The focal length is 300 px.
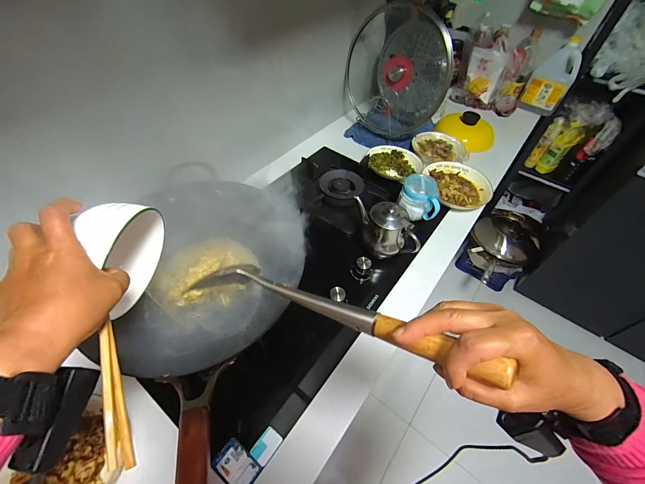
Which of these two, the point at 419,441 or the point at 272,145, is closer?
the point at 272,145

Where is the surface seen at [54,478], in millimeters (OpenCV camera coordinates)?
(-355, 312, 392)

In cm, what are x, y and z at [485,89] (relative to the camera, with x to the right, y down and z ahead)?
(65.3, -61.1, 118.4)

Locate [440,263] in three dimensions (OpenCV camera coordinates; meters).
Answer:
(0.287, 0.052, 0.723)

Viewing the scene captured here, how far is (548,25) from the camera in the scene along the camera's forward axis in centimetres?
106.3

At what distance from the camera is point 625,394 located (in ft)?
0.76

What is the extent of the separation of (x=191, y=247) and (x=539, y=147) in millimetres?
1581

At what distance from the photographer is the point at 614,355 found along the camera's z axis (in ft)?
5.19

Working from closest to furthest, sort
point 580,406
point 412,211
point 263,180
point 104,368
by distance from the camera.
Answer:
point 580,406 → point 104,368 → point 412,211 → point 263,180

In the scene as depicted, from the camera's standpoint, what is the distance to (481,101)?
3.940 feet

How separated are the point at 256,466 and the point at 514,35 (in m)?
1.58

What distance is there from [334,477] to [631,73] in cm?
186.6

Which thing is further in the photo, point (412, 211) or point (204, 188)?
point (412, 211)

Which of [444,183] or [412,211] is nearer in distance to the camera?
[412,211]

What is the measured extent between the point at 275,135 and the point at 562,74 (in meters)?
1.13

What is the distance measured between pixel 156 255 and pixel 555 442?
0.47 m

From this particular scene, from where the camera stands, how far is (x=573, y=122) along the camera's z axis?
1.28 meters

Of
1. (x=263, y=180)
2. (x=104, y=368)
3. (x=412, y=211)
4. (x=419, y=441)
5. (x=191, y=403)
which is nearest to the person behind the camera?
(x=104, y=368)

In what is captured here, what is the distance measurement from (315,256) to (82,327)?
54.3cm

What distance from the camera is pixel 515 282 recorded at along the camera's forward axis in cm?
157.2

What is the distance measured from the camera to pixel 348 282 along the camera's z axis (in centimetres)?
74.1

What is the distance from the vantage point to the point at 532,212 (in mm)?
1624

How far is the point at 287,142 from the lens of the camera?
1.00 metres
